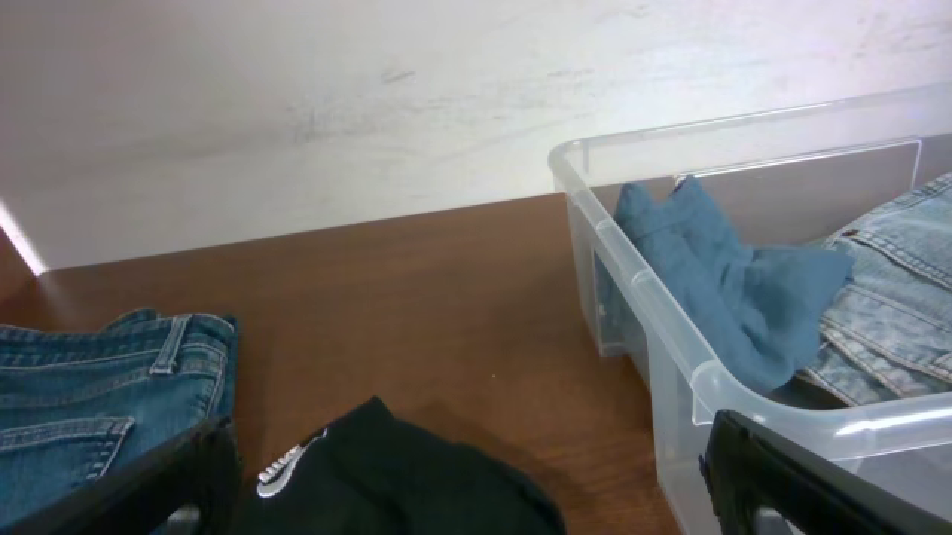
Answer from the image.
Which of the image's two halves, right or left, should you print if you want the white logo out of the print?
(1) left
(2) right
Answer:
2
If the arm jogs its gripper a bit to the left in the camera image, does that move it toward or away from the white logo?
(1) away from
(2) toward
Answer:
2
